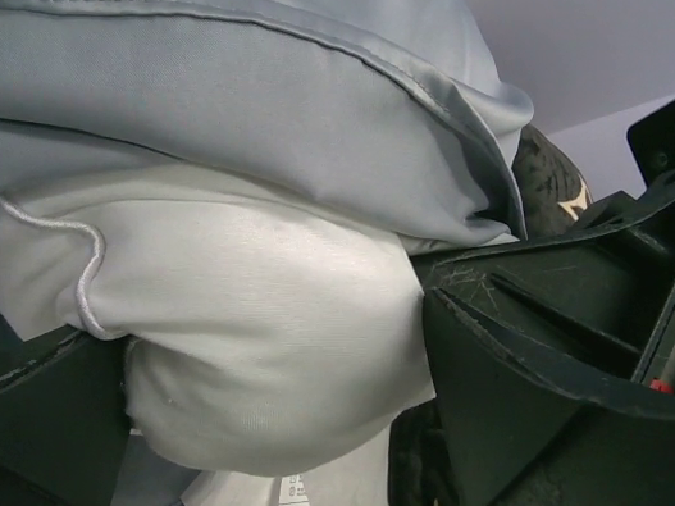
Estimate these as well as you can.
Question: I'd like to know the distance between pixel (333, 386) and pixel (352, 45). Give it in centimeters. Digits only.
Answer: 7.8

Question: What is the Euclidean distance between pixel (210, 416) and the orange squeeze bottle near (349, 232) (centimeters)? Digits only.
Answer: orange squeeze bottle not found

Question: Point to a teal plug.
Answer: no teal plug in view

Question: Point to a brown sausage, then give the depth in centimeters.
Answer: brown sausage not found

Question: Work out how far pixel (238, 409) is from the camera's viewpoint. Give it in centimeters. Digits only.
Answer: 11.2

